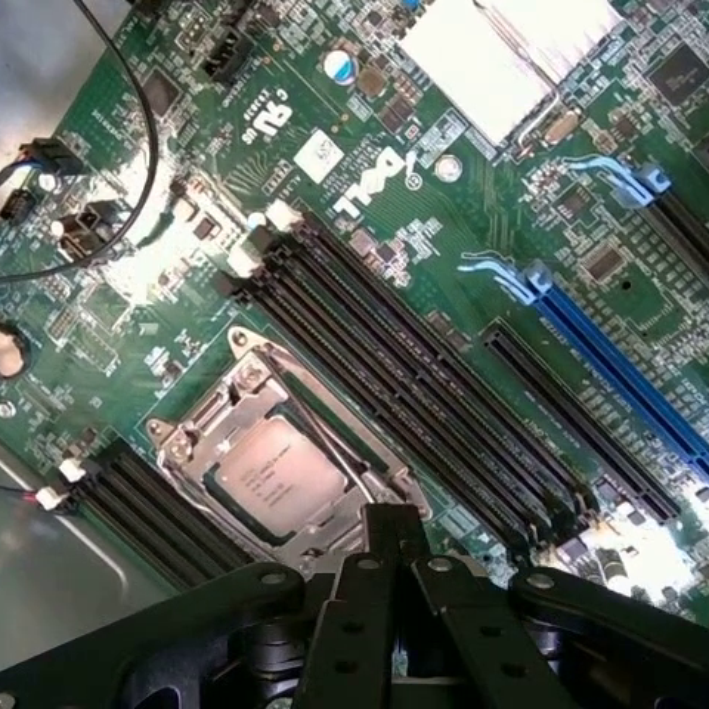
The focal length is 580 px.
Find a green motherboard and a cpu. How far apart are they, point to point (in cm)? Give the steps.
Green motherboard: pixel (362, 177), depth ≈ 18.6 cm
Cpu: pixel (276, 470), depth ≈ 22.0 cm
Offset across the image ≈ 10.5 cm
Depth offset = 22.0 - 18.6 = 3.4 cm
Straight-line distance = sqrt(offset across the image^2 + depth offset^2) = sqrt(10.5^2 + 3.4^2) = 11.0 cm
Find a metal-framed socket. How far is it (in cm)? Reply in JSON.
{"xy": [204, 436], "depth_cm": 22.4}
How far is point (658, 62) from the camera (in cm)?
16.0
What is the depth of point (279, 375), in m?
0.209
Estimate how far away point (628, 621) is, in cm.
9.0
